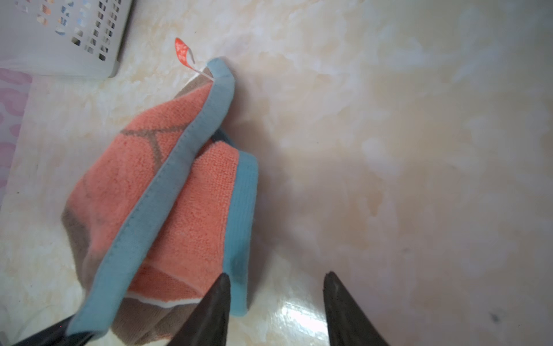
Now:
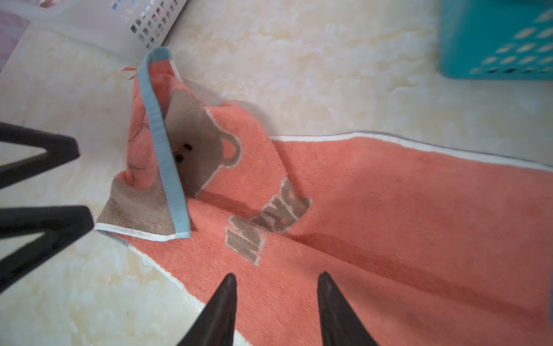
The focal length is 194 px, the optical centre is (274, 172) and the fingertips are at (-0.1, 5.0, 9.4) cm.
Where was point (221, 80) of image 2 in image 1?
[172, 67]
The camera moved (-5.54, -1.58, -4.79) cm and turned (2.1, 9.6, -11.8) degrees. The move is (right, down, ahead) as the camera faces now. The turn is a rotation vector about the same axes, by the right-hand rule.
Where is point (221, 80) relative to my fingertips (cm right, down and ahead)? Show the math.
Same point in image 1: (172, 67)
Lens distortion: small
Without the rotation = (172, 67) rotated by (-2.1, -9.6, 11.8) degrees = (155, 43)
Shift in x = 155 − 221 = -66 px
Pixels from centre = 155 − 274 = -119 px
Depth = (focal length × move right − pixels from centre × move ahead) ÷ shift = (194 × (-5.54) − (-119) × (-4.79)) ÷ (-66) = (-1074.76 − 570.01) ÷ (-66) = -1644.77 ÷ (-66) = 24.9 cm
Right of the camera ≈ -6.8 cm
Down from the camera ≈ -11.1 cm
From the fingertips = (right, down, depth) − fingertips = (-6.8, -11.1, 24.9) − (-0.1, 5.0, 9.4) = (-6.7, -16.1, 15.5) cm
Between the fingers? no
